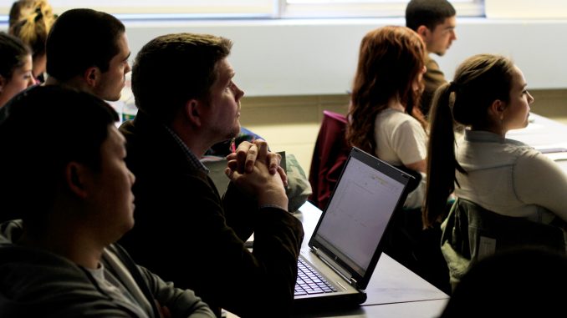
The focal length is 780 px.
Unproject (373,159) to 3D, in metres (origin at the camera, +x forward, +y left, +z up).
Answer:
(1.92, -0.22, 0.00)

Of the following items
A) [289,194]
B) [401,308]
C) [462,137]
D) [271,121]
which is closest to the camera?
[401,308]

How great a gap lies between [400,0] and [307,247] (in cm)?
312

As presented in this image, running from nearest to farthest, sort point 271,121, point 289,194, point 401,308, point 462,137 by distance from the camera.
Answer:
point 401,308
point 289,194
point 462,137
point 271,121

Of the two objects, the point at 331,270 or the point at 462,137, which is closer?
the point at 331,270

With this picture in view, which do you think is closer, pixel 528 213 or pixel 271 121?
pixel 528 213

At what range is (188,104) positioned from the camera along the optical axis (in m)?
1.72

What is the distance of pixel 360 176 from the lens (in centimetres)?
197

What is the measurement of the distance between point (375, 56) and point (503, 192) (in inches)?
42.3

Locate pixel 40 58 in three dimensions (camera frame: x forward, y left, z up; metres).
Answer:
(3.73, 1.16, 0.48)

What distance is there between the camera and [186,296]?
1.51m

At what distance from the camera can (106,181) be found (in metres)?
1.20

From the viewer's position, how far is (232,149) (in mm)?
2584

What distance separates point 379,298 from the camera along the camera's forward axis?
6.11 ft

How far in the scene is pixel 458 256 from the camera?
101 inches

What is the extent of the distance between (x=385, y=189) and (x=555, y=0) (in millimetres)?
3774

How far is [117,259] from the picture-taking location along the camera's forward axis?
1355mm

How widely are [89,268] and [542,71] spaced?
4347mm

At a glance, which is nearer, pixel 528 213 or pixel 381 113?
pixel 528 213

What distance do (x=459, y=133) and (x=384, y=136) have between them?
0.43m

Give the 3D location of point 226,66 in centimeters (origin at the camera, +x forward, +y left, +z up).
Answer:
(177, 13, 21)

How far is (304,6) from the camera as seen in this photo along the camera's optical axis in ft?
15.9

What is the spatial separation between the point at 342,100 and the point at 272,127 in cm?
47
